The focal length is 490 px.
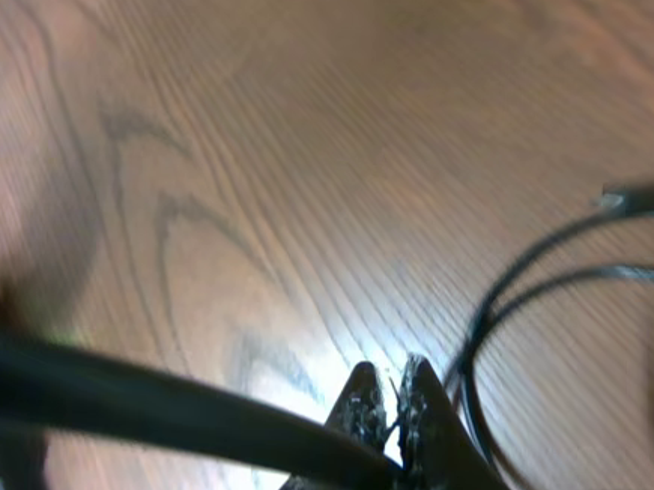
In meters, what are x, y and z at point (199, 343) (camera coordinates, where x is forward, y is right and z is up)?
(0.284, -0.070, -0.055)

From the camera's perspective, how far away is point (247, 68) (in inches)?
12.33

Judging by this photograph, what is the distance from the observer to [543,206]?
0.204 metres

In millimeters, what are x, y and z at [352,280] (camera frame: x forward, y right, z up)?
(244, 13, -17)

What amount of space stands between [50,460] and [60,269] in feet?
0.405

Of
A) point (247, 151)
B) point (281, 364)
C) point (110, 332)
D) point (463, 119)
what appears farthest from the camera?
point (110, 332)

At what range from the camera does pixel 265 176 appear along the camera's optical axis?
28.6 centimetres

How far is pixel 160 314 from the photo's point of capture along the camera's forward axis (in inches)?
11.98

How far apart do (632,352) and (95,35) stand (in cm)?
43.4

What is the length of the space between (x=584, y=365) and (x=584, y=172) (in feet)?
0.266

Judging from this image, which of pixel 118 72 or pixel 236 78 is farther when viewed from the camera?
pixel 118 72

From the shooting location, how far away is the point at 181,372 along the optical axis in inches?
11.29

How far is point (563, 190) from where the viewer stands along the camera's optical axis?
0.201 m

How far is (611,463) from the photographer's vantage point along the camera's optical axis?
0.172 meters

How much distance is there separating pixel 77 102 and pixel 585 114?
1.205 feet

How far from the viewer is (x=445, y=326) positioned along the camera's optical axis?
21.5 centimetres

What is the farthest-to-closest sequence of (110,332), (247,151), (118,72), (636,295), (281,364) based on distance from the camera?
(118,72), (110,332), (247,151), (281,364), (636,295)

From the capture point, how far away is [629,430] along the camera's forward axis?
0.563 feet

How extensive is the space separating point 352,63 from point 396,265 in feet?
0.394

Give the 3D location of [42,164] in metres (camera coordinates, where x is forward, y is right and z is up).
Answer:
(0.402, -0.219, 0.063)

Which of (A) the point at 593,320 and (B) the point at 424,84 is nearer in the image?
(A) the point at 593,320

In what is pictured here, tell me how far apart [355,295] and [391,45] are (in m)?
0.137

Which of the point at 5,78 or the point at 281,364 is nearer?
the point at 281,364
